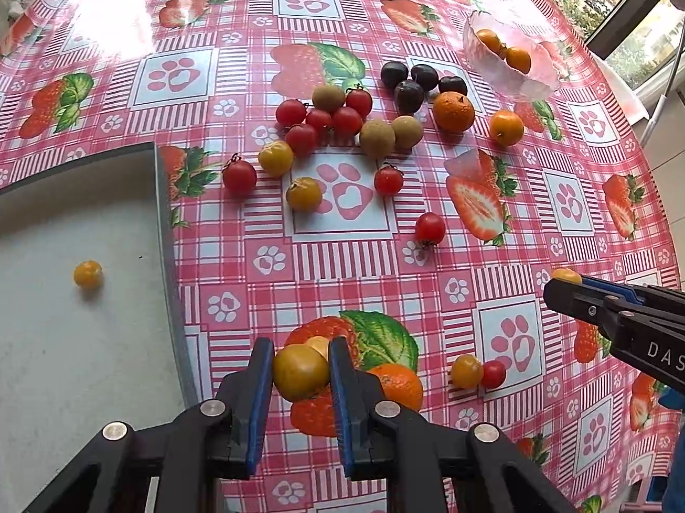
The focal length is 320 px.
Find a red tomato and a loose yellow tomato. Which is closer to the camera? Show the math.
Red tomato: pixel (429, 228), depth ≈ 20.4 cm
Loose yellow tomato: pixel (466, 371), depth ≈ 18.2 cm
Comparison: 18.2 < 20.4
Answer: loose yellow tomato
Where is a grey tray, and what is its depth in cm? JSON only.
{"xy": [57, 325], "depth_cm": 17.5}
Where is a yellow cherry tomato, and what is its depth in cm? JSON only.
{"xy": [299, 373], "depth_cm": 11.0}
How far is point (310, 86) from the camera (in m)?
0.24
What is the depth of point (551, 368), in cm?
20.6
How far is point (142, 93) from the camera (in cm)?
22.9
